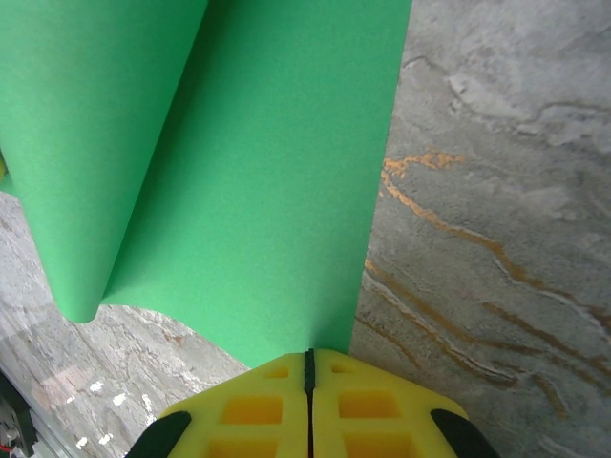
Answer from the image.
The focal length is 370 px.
Looking at this photo, what's the depth of the point at (x=84, y=331)? [cm] Answer: 18.7
Give me the depth of the point at (x=158, y=351). [cm] Answer: 14.5
How far is the point at (x=314, y=386) from where the picture was taken? [cm] Answer: 7.1
Give me the range from the camera to the point at (x=341, y=361). [cm] Answer: 8.3
which one closer to camera, the point at (x=456, y=55) or the point at (x=170, y=129)? Answer: point at (x=456, y=55)
Tell me if the point at (x=413, y=304) is beyond 10 centimeters from the camera. Answer yes or no. Answer: no
Can you estimate how far the point at (x=158, y=351) is from the point at (x=84, y=331)? [cm] Answer: 6.9
